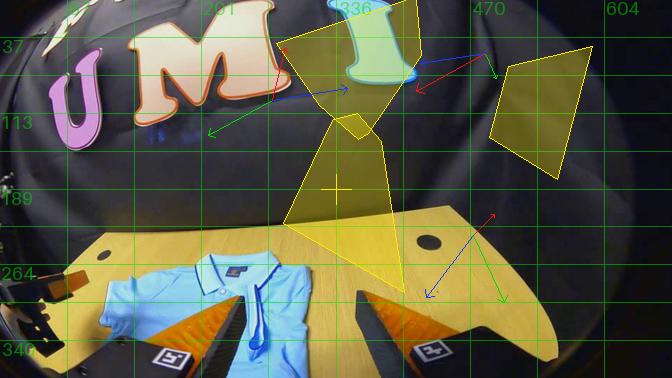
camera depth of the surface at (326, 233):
500 mm
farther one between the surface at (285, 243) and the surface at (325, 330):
the surface at (285, 243)
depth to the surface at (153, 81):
305 mm
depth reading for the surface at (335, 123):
461 mm
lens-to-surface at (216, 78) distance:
360 mm
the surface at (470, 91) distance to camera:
504 mm
